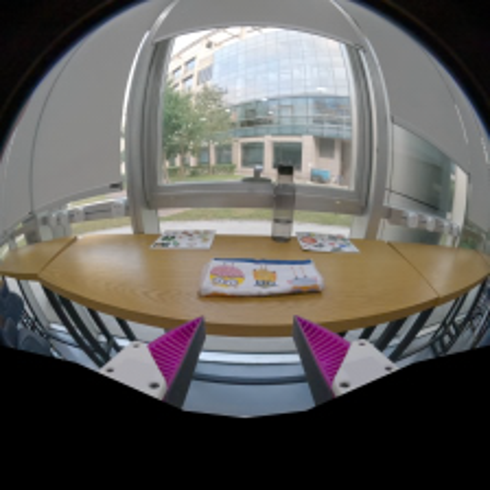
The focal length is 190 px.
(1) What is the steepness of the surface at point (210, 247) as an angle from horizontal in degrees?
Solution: 0
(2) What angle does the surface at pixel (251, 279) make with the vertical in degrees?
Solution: 89
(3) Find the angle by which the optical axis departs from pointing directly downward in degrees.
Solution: 64
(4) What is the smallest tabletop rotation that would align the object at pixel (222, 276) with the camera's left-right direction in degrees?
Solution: 2
